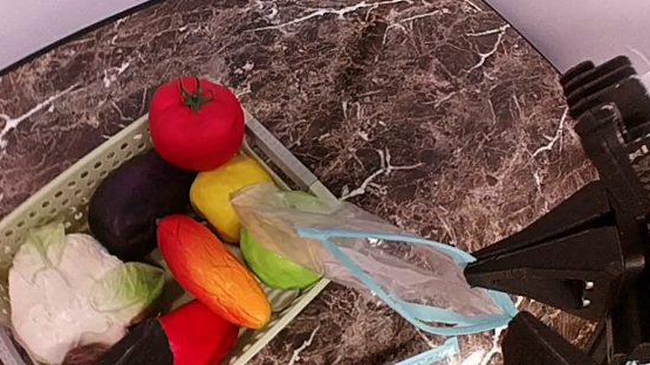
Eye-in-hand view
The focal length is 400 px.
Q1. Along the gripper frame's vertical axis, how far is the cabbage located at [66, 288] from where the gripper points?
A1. 12.1 cm down

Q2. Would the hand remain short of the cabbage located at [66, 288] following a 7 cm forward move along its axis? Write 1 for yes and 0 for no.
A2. 1

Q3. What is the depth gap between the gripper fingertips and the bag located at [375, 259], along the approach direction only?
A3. 8.0 cm

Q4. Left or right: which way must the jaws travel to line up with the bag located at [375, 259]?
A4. right

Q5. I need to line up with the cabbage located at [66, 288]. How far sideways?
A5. 20.3 cm to the left

